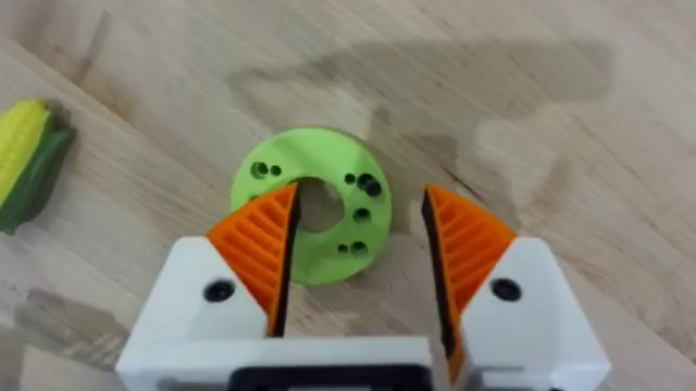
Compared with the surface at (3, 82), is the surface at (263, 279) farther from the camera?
no
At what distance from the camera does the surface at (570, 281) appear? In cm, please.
23.6 cm
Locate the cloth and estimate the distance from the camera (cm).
no cloth in this image
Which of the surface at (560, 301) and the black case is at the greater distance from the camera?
not visible
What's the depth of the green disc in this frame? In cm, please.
23.2 cm
